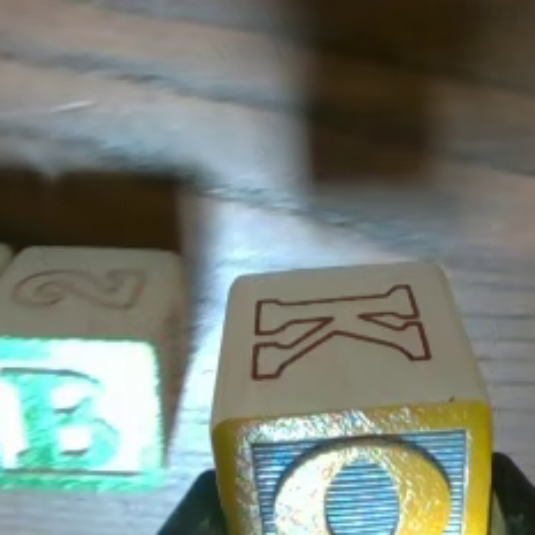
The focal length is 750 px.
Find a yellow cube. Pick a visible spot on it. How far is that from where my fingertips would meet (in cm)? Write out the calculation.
Where the fingertips would meet: pixel (335, 525), depth ~ 9.5 cm
Yellow cube: pixel (352, 412), depth ~ 8.2 cm
Forward = object depth - fingertip depth = 8.2 - 9.5 = -1.3 cm
Right of the fingertips ~ 0.2 cm
Down from the fingertips ~ -1.7 cm
Distance = sqrt(forward**2 + right**2 + down**2) = sqrt((-1.3)**2 + 0.2**2 + (-1.7)**2) = 2.1 cm
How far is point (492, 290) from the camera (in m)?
0.14
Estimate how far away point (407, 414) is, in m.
0.08
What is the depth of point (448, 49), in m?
0.12
